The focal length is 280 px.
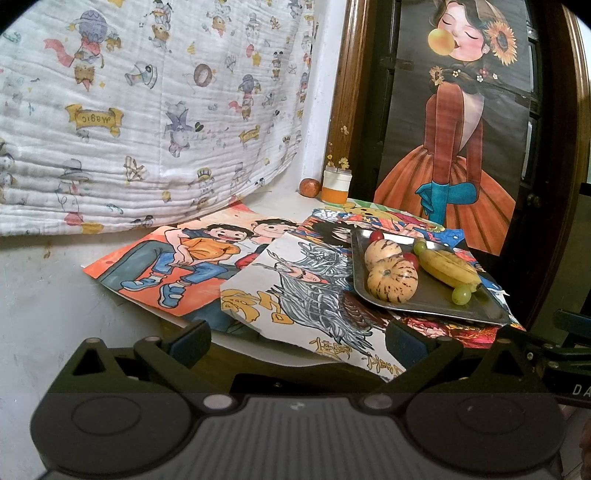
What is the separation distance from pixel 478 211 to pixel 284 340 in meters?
1.051

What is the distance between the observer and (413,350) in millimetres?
106

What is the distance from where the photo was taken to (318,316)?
0.223 meters

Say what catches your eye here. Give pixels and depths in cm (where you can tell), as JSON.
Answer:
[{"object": "printed cloth", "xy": [129, 111], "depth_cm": 22.7}, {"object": "metal tray", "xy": [477, 310]}]

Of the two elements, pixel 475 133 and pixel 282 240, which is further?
pixel 475 133

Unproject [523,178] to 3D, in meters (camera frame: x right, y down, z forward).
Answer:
(0.907, -0.310, 0.786)

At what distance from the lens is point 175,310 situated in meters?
0.208

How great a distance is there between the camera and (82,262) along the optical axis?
9.25 inches

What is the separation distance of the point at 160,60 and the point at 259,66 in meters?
0.232

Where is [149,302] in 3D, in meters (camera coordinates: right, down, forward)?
(-0.127, 0.040, 0.208)

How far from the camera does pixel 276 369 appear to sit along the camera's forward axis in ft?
0.602

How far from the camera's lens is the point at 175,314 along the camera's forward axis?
204mm

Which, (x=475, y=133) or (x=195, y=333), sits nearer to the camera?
(x=195, y=333)

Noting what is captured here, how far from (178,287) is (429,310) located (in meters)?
0.249

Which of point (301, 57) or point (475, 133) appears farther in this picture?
point (475, 133)

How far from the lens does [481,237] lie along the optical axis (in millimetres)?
929

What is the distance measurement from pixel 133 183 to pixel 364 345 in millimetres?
292

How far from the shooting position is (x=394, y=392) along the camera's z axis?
0.206 ft
